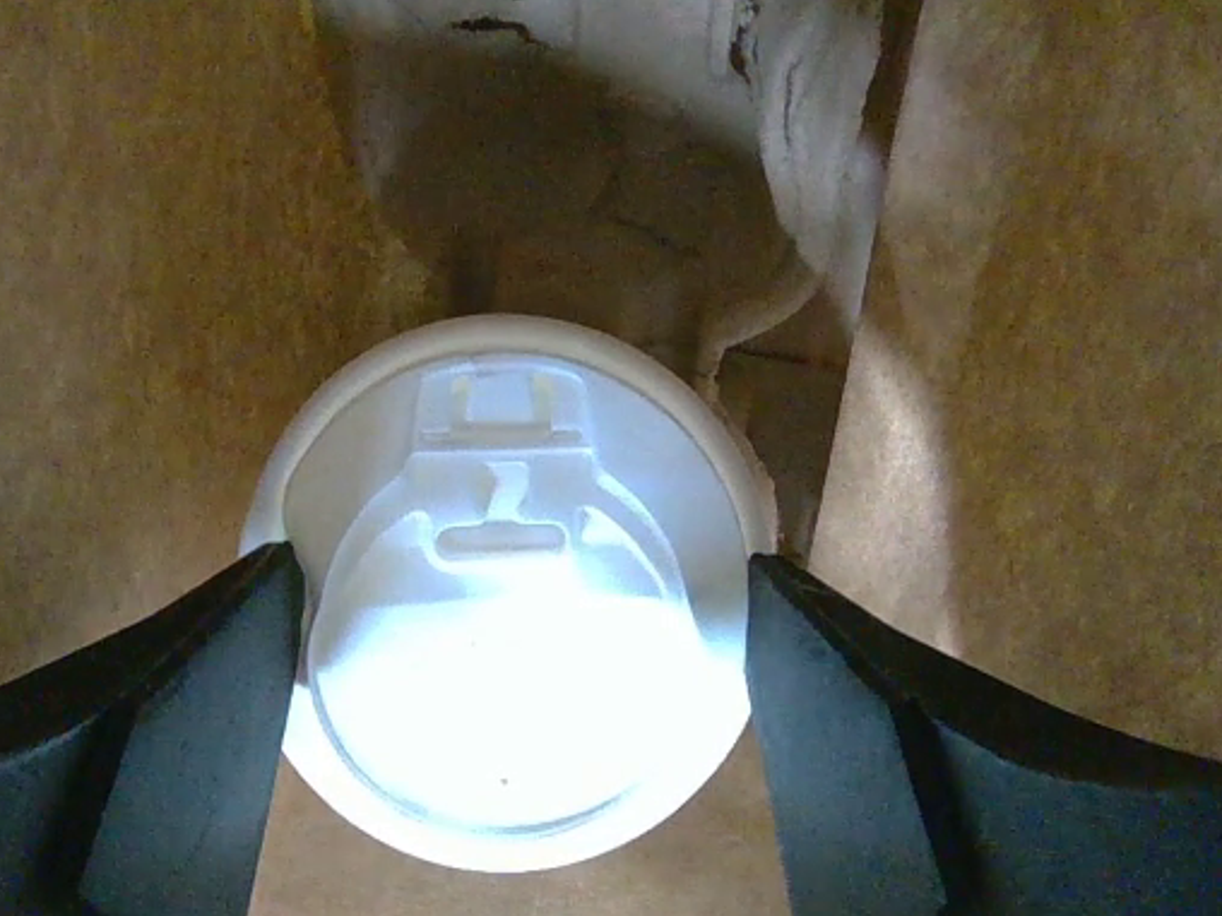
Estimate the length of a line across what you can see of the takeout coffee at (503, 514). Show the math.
True span ≈ 7.7 cm
Edges: (471, 321), (563, 864)
Span in the image = sqrt((563 - 471)^2 + (864 - 321)^2) = 551 px
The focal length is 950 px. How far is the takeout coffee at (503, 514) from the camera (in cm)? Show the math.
Distance from the camera = focal length * true span / span in the image = 950 * 7.7 / 551 = 13.3 cm
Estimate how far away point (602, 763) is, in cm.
13.2
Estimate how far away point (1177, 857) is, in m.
0.03
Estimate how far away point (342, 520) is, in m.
0.13
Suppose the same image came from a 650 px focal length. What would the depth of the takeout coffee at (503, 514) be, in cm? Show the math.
Distance from the camera = focal length * true span / span in the image = 650 * 7.7 / 551 = 9.1 cm
